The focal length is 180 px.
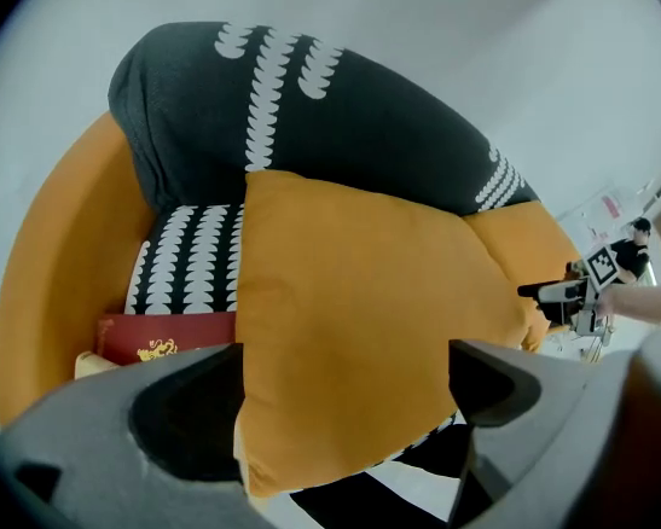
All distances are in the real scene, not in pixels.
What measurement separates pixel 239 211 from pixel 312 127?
20.8cm

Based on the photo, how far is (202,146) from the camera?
233 millimetres

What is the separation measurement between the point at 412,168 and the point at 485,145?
235 mm

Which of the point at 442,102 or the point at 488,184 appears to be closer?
the point at 442,102

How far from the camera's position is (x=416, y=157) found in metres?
0.312

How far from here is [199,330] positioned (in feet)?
0.639

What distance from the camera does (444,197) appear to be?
1.313 feet

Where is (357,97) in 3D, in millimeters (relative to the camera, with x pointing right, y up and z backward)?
(35, 263, -222)

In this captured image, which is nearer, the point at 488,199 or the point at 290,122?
the point at 290,122

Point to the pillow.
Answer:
[353, 313]

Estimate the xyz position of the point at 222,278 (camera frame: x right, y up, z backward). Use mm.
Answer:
(-173, -23, -276)

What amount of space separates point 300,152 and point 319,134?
4.4 centimetres

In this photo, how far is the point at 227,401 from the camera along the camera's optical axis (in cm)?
7.7

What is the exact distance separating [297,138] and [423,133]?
237 millimetres

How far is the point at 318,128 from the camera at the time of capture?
0.830 feet

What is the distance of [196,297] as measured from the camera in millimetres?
250

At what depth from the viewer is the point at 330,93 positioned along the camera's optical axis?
214 millimetres
